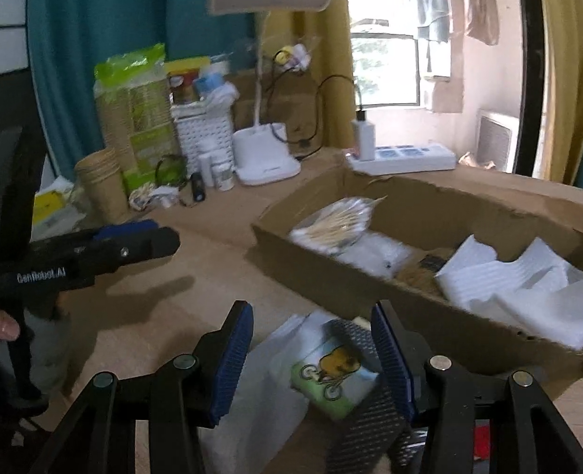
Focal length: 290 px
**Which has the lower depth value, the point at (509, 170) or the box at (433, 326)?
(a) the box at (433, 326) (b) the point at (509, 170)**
(a) the box at (433, 326)

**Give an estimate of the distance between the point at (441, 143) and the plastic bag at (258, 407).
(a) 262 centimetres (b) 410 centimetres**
(a) 262 centimetres

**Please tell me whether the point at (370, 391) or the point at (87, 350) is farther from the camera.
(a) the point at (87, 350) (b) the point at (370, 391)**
(a) the point at (87, 350)

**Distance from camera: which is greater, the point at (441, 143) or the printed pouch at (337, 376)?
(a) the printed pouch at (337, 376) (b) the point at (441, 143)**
(b) the point at (441, 143)

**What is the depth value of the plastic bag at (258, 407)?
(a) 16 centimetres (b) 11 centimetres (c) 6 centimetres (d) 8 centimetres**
(a) 16 centimetres

